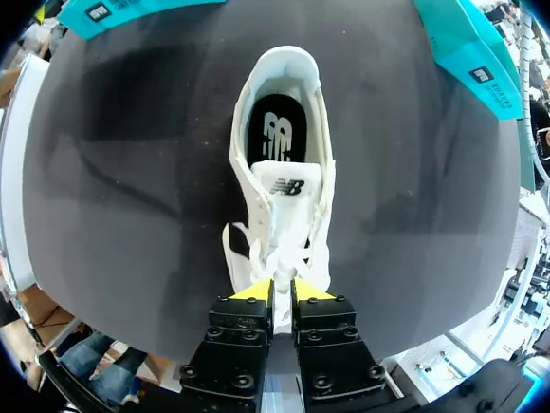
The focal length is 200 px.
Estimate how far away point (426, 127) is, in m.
0.253
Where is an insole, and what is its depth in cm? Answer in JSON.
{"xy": [279, 122], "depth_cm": 18.3}
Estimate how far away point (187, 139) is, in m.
0.217
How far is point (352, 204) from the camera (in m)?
0.251
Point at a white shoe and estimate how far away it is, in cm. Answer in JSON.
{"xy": [281, 152], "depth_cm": 19.0}
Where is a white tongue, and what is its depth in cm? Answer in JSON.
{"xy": [293, 184], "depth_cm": 12.9}
